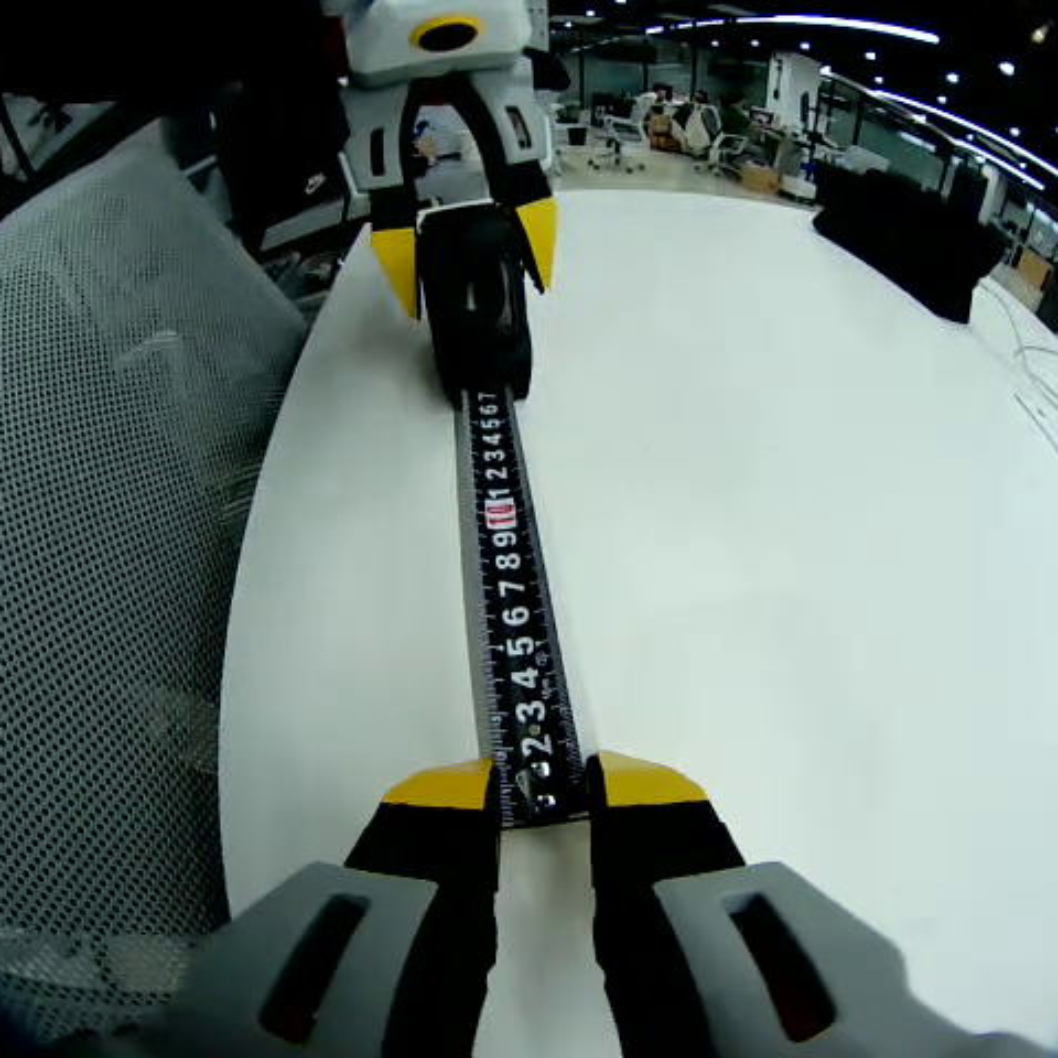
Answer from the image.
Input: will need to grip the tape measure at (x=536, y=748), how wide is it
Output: To fit around the tape measure at (x=536, y=748), the fingers should spread 2.5 centimetres.
